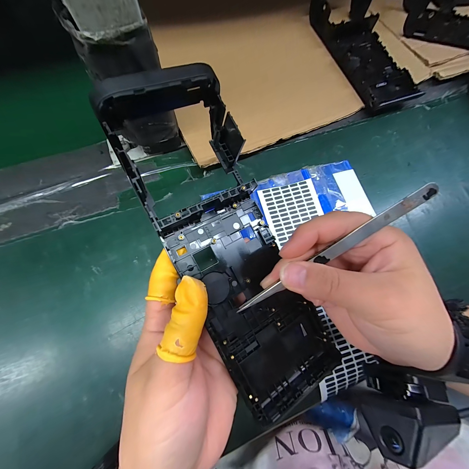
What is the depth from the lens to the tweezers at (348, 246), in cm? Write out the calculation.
Edge pixels: (237, 312), (437, 186)
Real size across the view: about 14.1 cm
Apparent size = sqrt((437 - 237)^2 + (312 - 186)^2) = 236 px
Focal length: about 200 px
Depth = focal length * real size / apparent size = 200 * 14.1 / 236 = 11.9 cm
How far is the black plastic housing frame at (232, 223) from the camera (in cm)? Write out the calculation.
Edge pixels: (134, 73), (298, 401)
Real size across the view: about 25.7 cm
Apparent size = sqrt((298 - 134)^2 + (401 - 73)^2) = 367 px
Depth = focal length * real size / apparent size = 200 * 25.7 / 367 = 14.0 cm
